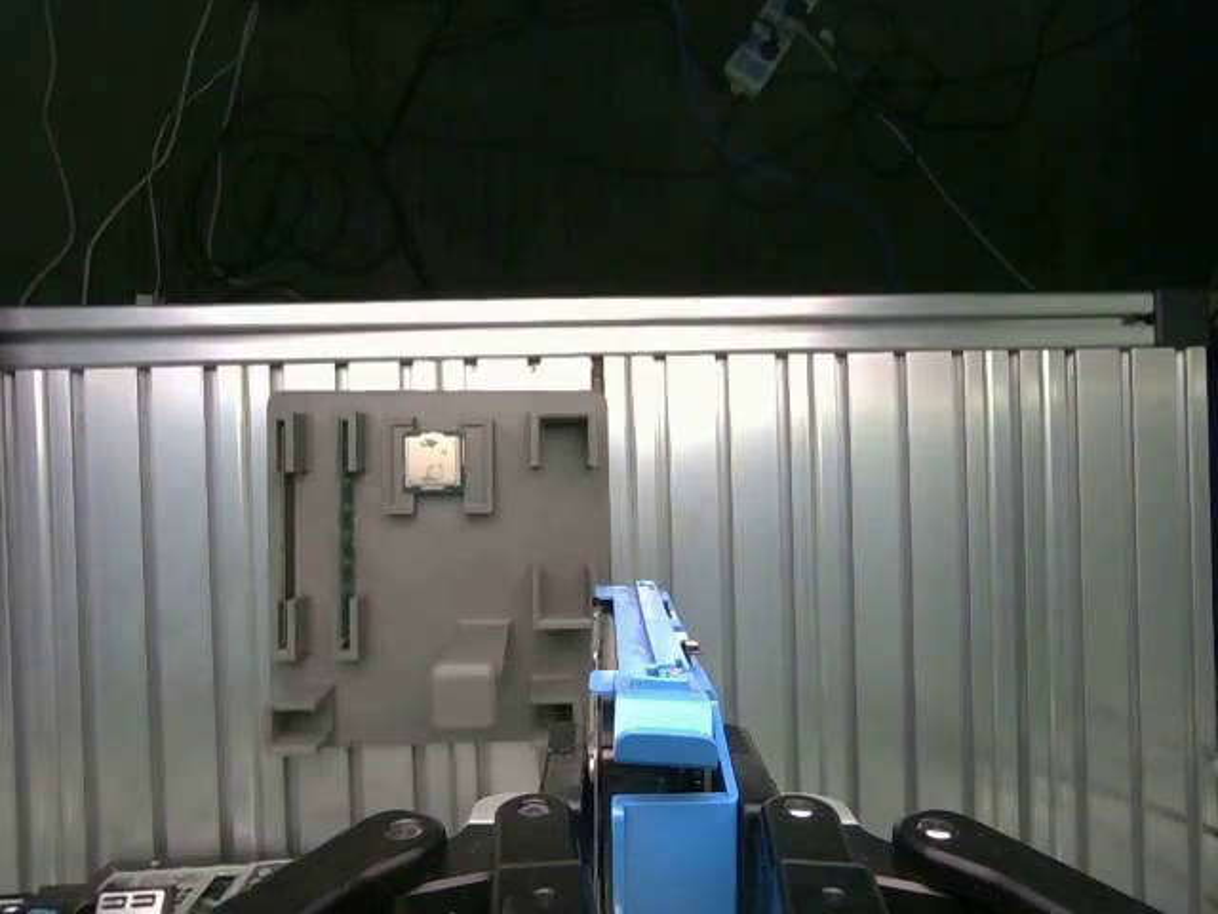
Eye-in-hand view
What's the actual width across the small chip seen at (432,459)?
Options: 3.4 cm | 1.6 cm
3.4 cm
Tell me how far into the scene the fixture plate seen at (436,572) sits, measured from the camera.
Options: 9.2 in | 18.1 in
18.1 in
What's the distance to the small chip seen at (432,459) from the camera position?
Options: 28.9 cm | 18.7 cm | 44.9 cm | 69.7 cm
44.9 cm
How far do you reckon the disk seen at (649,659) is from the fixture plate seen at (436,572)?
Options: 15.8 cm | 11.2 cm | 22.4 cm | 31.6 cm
31.6 cm
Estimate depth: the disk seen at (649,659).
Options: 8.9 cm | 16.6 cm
16.6 cm
